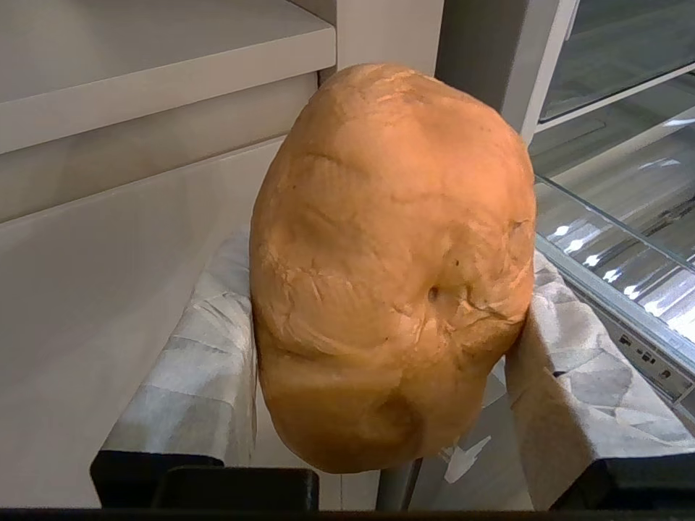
> From the camera, how far is pixel (x=395, y=145)?
approx. 0.096m
> Report the depth value at the orange-tan lumpy bread near (x=389, y=261).
approx. 0.097m
> Given pixel (x=69, y=300) and pixel (x=74, y=68), return the one closer to the camera.
pixel (x=74, y=68)
